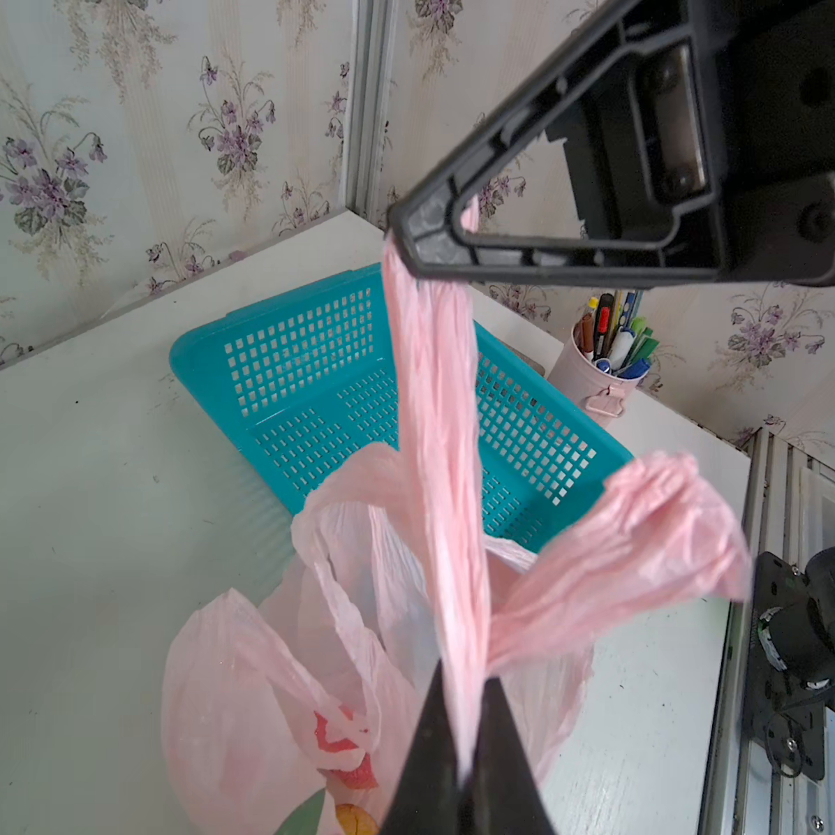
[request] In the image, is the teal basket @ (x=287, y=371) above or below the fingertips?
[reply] above
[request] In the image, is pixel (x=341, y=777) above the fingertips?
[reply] no
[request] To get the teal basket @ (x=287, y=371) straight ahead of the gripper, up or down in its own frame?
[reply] down
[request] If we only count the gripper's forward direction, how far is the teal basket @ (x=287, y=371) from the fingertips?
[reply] 38.2 cm
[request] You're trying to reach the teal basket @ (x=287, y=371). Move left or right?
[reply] left
